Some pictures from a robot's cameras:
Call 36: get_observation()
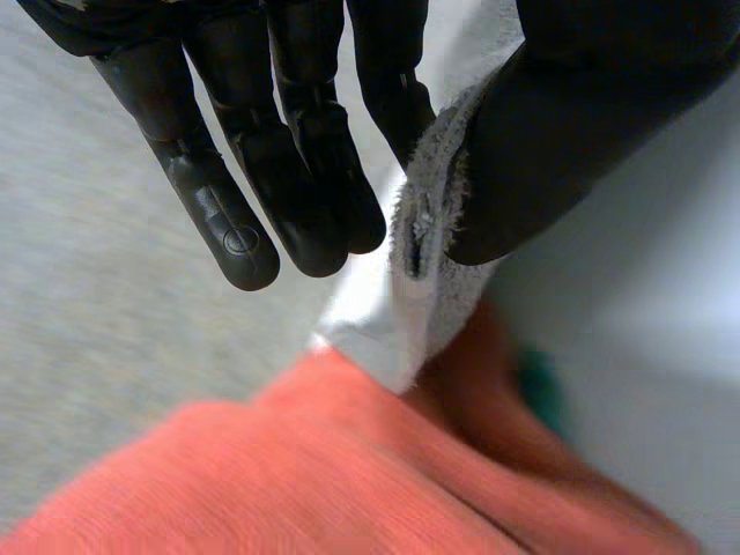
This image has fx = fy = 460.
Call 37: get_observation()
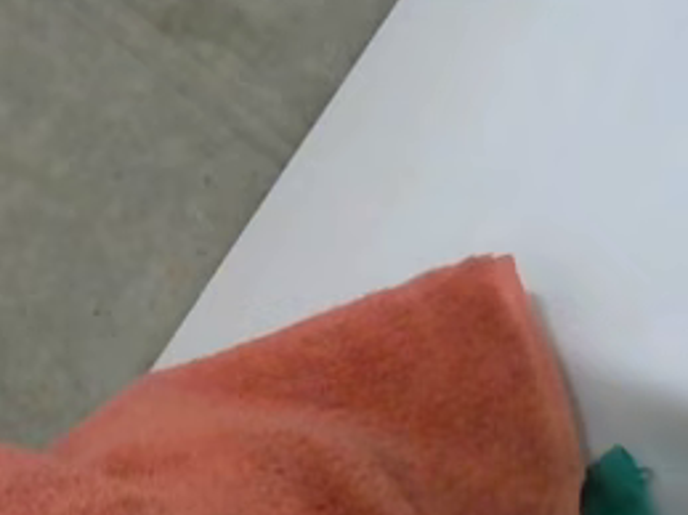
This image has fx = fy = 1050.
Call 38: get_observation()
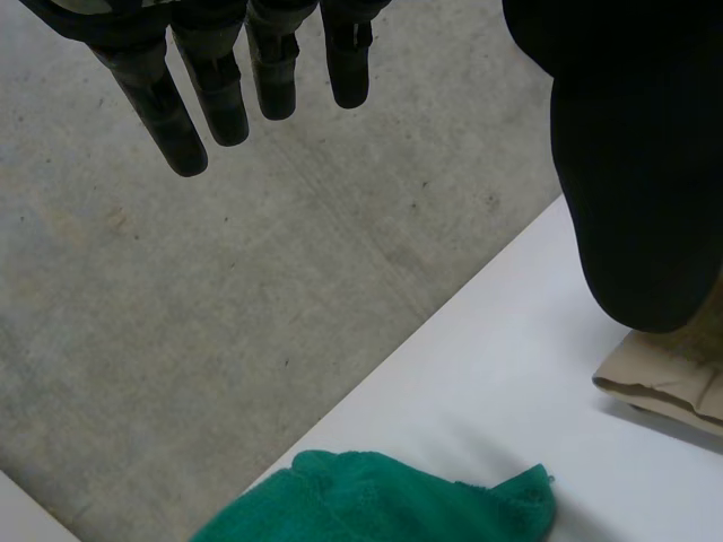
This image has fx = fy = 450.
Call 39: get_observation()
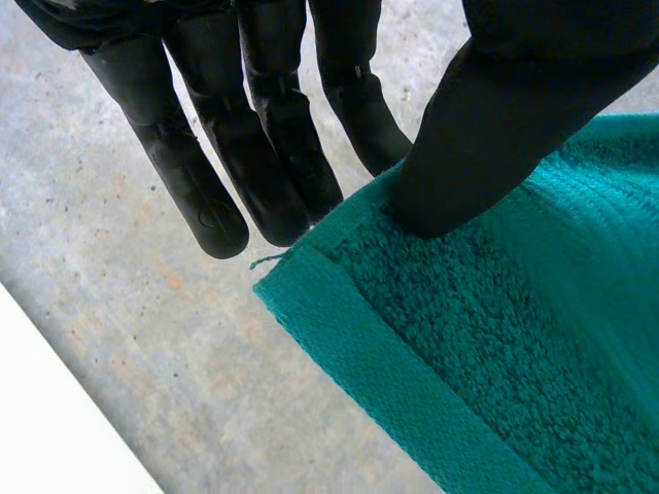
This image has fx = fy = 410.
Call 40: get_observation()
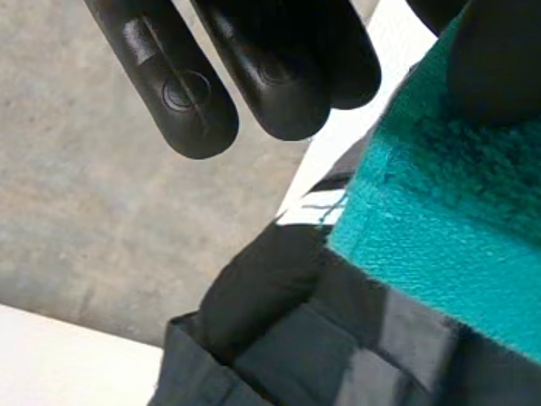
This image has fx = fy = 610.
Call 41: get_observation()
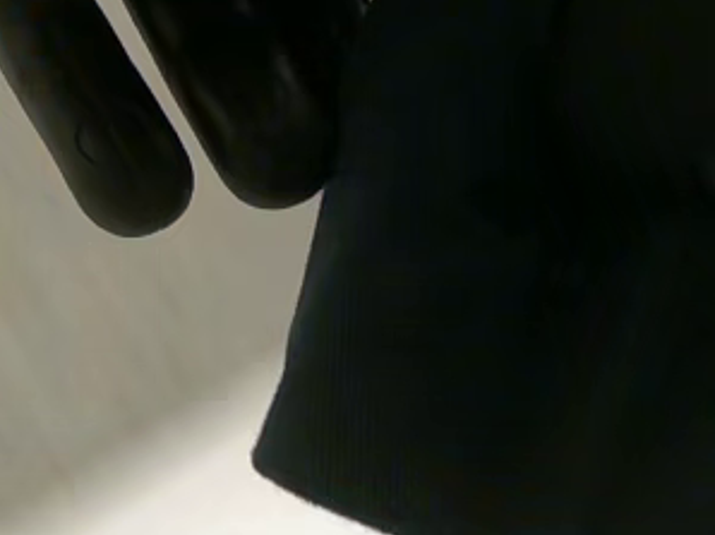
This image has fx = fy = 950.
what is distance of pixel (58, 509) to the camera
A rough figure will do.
27 in
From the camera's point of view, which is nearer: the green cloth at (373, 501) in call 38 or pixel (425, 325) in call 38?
the green cloth at (373, 501) in call 38
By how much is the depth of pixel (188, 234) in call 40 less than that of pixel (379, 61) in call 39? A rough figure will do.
5 in
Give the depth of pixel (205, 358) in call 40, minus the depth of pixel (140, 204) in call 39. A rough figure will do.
-15 in
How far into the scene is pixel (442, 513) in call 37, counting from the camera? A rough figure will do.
12 in
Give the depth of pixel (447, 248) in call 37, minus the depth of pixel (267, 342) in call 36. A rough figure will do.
-6 in
